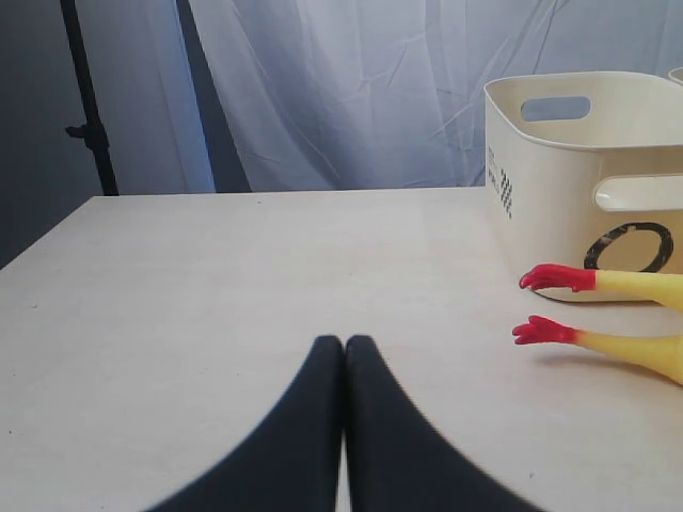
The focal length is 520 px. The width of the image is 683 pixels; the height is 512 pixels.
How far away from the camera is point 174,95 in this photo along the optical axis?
1.05 m

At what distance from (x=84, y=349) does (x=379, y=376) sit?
421mm

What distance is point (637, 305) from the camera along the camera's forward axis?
444 mm

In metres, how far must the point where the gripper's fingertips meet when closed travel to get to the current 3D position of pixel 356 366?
0.02

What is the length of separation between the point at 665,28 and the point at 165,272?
694 mm

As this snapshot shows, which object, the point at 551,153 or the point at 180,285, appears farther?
the point at 180,285

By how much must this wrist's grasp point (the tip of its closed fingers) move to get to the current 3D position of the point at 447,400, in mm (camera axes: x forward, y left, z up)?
(248, -73, -86)

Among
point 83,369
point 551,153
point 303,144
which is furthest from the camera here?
point 303,144

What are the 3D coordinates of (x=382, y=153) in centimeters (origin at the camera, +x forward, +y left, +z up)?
(85.9, -6.9, 12.9)

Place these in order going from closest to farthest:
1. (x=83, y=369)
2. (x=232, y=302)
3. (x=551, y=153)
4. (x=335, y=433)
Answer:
(x=335, y=433) → (x=551, y=153) → (x=83, y=369) → (x=232, y=302)

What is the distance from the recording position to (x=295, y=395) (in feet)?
0.29

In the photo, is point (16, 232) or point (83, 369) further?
point (16, 232)

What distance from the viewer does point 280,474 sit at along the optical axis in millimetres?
66

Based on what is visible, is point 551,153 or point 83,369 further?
point 83,369

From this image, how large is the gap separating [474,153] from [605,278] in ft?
1.63

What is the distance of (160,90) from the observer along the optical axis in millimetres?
1047

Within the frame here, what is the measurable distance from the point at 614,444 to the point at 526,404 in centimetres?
5.5

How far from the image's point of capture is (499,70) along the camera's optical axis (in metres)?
0.75

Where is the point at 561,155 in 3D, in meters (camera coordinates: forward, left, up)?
(0.391, -0.164, 0.057)

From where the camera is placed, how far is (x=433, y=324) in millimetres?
441

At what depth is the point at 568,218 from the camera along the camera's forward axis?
0.42 meters

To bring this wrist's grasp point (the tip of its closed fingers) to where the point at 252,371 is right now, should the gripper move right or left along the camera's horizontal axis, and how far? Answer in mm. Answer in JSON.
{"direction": "left", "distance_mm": 69}

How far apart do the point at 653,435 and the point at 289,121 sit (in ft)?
2.38

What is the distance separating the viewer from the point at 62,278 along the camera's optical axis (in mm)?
552

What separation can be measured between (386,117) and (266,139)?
0.25 meters

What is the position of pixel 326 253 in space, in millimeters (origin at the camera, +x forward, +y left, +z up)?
(558, 15, -23)

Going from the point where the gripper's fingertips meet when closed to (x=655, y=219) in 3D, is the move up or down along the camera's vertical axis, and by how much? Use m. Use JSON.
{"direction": "up", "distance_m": 0.041}
